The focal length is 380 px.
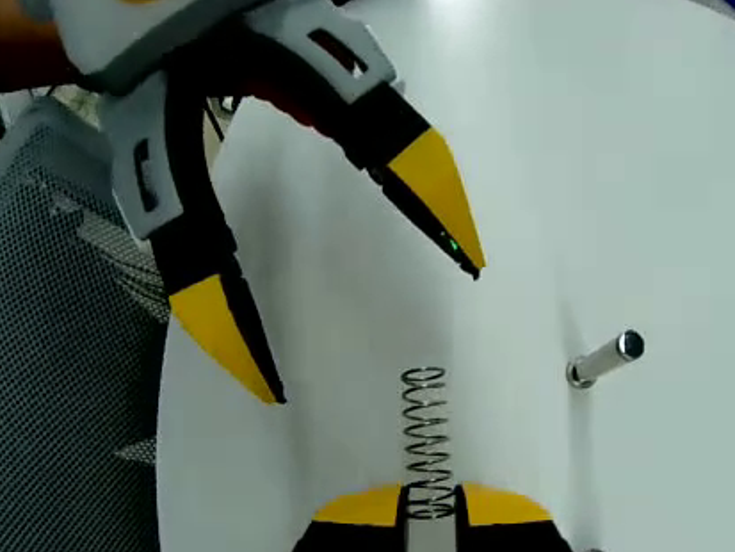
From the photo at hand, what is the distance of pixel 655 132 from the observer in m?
0.220

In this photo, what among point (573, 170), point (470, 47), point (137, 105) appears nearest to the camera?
point (137, 105)

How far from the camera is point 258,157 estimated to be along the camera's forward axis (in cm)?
26.8

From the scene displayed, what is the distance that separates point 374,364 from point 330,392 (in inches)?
1.07

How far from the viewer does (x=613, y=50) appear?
274mm

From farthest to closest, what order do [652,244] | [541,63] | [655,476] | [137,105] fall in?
[541,63]
[652,244]
[655,476]
[137,105]

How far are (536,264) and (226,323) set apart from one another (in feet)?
0.522

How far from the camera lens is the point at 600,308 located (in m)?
0.173

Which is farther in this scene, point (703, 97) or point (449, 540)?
point (703, 97)

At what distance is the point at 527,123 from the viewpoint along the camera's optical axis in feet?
0.781

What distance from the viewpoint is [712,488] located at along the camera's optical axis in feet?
0.373

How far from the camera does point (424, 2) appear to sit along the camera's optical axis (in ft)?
1.160

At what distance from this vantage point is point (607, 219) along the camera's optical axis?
19.5 centimetres

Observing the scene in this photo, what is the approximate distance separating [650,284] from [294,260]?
0.691 feet

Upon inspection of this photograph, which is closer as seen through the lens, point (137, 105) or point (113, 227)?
point (137, 105)

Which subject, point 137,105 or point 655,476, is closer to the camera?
point 137,105

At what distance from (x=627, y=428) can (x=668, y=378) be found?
1.52 inches

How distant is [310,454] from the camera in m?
0.172

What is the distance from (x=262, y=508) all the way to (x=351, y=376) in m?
0.087

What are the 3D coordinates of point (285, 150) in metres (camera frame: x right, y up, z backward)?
(-0.063, 0.093, -0.265)

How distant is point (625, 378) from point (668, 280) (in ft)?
0.232

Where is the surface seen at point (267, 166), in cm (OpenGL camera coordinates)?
(-7.4, 8.0, -26.1)

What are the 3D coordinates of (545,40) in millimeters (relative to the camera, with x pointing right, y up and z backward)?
(162, 241, -289)
